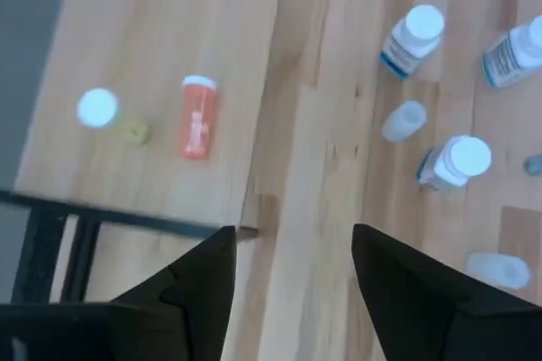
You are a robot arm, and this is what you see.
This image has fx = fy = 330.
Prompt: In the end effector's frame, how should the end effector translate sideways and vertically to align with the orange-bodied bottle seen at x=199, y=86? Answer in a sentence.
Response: To line the gripper up with the orange-bodied bottle seen at x=199, y=86 in its own frame, it should move 0.064 m to the left and 0.040 m up.

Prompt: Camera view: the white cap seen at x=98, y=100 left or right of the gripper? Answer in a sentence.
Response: Compared with the jaws, the white cap seen at x=98, y=100 is off to the left.

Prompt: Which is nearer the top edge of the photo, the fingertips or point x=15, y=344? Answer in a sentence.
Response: The fingertips are closer to the top edge than point x=15, y=344.

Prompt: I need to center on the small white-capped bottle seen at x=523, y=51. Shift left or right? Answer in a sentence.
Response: Aligning the TCP with the small white-capped bottle seen at x=523, y=51 requires a shift to the right.

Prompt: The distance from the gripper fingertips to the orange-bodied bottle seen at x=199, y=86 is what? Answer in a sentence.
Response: Distance from the claw tips to the orange-bodied bottle seen at x=199, y=86 is estimated at 0.195 m.

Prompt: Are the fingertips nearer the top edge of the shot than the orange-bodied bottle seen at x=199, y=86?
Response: No.

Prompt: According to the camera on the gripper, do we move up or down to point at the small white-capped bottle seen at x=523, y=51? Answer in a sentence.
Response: To point straight at the small white-capped bottle seen at x=523, y=51, the robot's hand shifts in its camera picture up.

